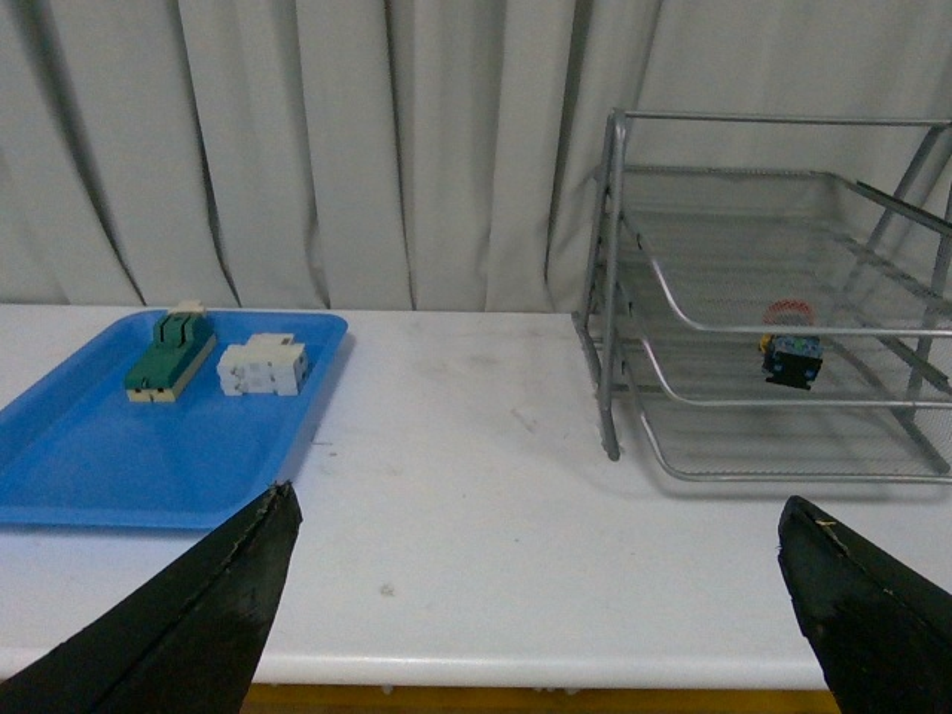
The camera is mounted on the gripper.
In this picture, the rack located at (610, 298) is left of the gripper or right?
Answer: right
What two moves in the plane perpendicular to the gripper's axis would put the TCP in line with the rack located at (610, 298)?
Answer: right 0.105 meters / down 0.131 meters
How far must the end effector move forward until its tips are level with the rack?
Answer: roughly 0.382 meters
